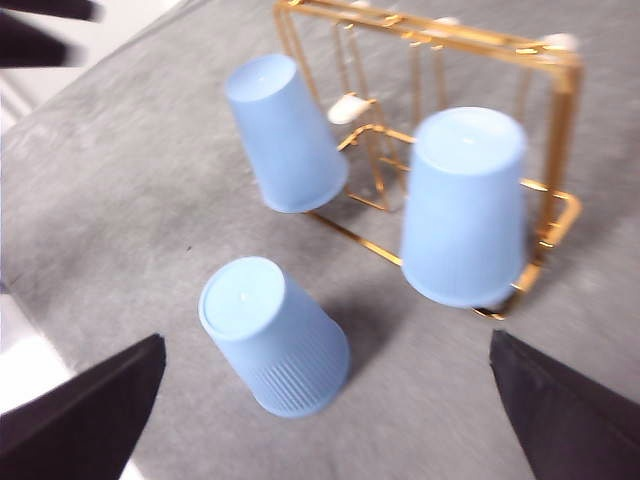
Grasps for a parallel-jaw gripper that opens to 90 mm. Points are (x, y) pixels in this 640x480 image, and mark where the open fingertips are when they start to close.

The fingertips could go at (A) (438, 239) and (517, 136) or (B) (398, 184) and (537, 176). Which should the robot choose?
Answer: B

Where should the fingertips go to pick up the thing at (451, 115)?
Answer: [[390, 198], [547, 185]]

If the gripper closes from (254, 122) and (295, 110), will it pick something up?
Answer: No

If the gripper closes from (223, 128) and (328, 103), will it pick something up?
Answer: Yes

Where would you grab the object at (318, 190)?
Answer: [[226, 140], [327, 93]]

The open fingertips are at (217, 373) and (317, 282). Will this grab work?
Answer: Yes

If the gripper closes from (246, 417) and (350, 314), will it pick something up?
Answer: No

